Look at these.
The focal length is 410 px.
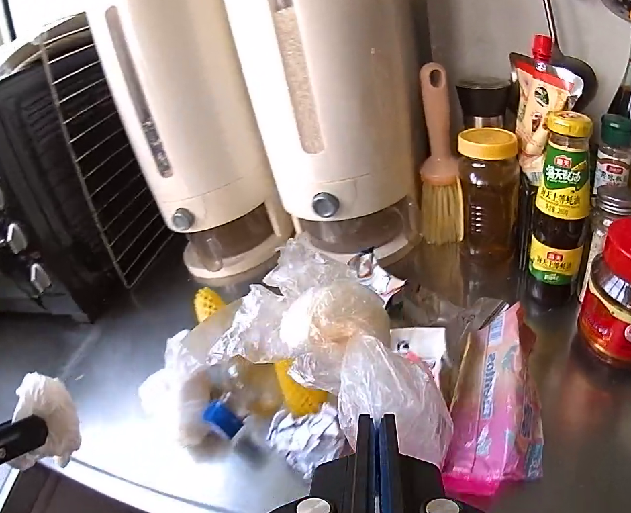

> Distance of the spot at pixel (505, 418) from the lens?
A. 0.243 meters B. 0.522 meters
A. 0.243 meters
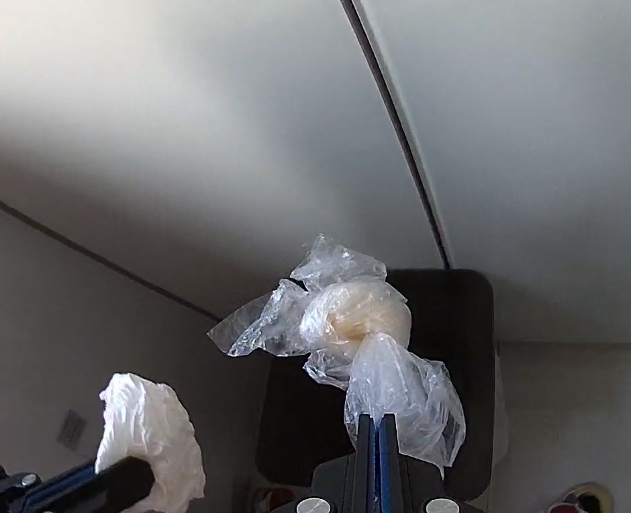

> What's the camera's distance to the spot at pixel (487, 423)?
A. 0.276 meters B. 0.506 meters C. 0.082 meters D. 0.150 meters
A. 0.276 meters
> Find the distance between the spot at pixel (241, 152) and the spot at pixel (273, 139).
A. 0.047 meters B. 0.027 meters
B. 0.027 meters
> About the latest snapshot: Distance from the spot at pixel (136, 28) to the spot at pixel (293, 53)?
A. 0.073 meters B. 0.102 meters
A. 0.073 meters
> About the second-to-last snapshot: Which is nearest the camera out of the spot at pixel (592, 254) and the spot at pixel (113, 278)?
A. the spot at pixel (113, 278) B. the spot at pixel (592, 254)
B. the spot at pixel (592, 254)
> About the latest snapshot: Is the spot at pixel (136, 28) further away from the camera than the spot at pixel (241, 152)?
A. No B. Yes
A. No
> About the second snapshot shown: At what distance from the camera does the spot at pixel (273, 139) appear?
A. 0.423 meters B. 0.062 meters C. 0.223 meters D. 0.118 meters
C. 0.223 meters
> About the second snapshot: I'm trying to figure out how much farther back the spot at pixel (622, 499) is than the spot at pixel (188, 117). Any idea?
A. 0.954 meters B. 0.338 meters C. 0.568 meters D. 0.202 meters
D. 0.202 meters
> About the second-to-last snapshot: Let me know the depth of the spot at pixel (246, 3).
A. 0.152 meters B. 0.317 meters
B. 0.317 meters
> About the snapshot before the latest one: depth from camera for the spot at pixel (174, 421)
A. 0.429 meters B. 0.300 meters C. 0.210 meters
B. 0.300 meters
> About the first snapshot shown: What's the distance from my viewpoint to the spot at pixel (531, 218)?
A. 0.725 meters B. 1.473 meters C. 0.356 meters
C. 0.356 meters
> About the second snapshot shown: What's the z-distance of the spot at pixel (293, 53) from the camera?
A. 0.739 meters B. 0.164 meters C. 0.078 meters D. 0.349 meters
B. 0.164 meters
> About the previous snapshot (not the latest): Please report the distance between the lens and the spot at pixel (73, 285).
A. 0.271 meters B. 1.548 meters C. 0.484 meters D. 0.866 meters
C. 0.484 meters
